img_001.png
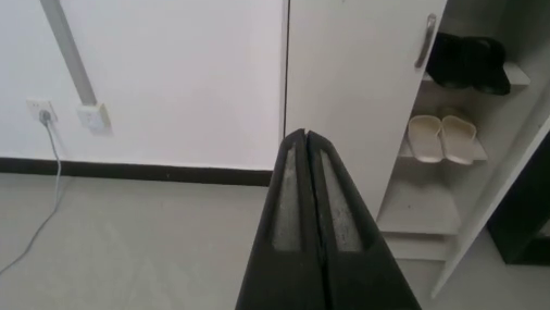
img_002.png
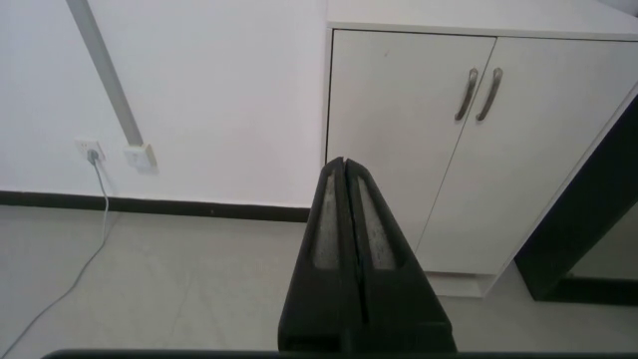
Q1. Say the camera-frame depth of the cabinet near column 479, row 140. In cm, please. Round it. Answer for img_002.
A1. 54 centimeters

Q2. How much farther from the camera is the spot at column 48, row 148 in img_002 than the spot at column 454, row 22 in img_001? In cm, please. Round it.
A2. 16 centimeters

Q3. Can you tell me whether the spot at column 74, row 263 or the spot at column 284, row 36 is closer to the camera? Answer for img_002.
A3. the spot at column 284, row 36

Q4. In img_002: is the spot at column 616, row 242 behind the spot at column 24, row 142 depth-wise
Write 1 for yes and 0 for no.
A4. 0

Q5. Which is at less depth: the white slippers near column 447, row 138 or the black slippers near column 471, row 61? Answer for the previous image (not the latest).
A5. the black slippers

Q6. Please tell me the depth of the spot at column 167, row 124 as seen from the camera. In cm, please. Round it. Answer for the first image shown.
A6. 97 centimeters

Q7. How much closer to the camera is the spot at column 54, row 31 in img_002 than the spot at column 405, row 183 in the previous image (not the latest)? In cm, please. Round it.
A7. 25 centimeters

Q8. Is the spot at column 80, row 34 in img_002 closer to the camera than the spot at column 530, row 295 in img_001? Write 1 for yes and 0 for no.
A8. 1

